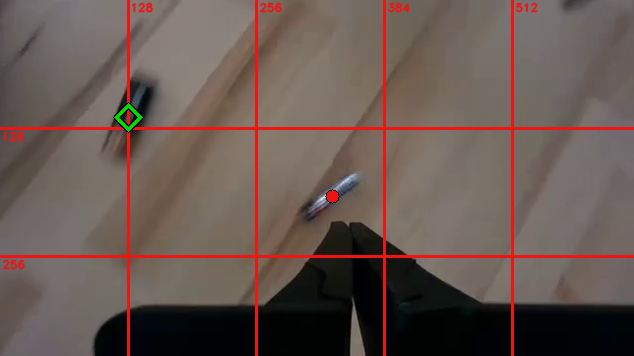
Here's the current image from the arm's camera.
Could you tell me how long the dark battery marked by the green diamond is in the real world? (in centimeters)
5 cm

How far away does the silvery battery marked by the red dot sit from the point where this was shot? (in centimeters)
21 cm

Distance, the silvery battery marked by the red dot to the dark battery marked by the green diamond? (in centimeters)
13 cm

